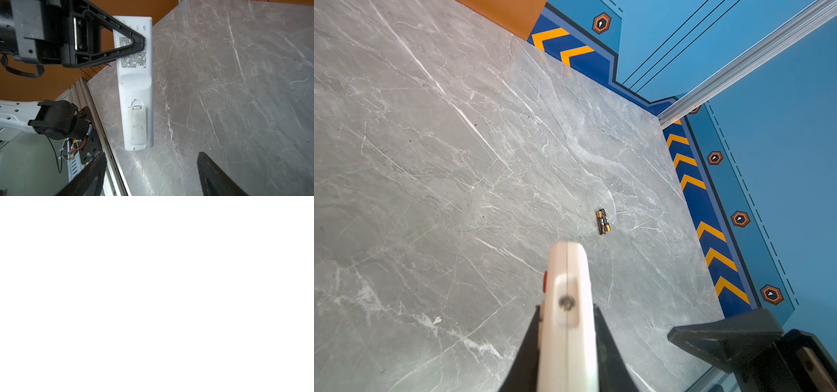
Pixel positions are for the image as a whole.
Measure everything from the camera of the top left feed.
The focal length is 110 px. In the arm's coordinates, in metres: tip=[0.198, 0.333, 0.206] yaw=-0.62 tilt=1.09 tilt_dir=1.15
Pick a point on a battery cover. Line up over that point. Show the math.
Battery cover: pixel (138, 125)
Going straight down, the gripper lands at: (182, 166)
Offset right in the image ≈ -0.038 m
Offset up in the image ≈ 0.045 m
Image right, in the arm's axes = (cos(yaw), sin(yaw)) = (cos(-0.62), sin(-0.62)) = (0.814, -0.581)
Image up, in the arm's axes = (-sin(yaw), cos(yaw)) = (0.581, 0.814)
Move = offset right · image right + offset up · image up = -0.038 · (0.814, -0.581) + 0.045 · (0.581, 0.814) = (-0.005, 0.059) m
New position = tip + move = (0.198, 0.333) + (-0.005, 0.059) = (0.193, 0.392) m
Length of the move = √((-0.005)² + 0.059²) = 0.059 m
Lined up already (within 0.02 m)? 0.059 ≥ 0.02, so no
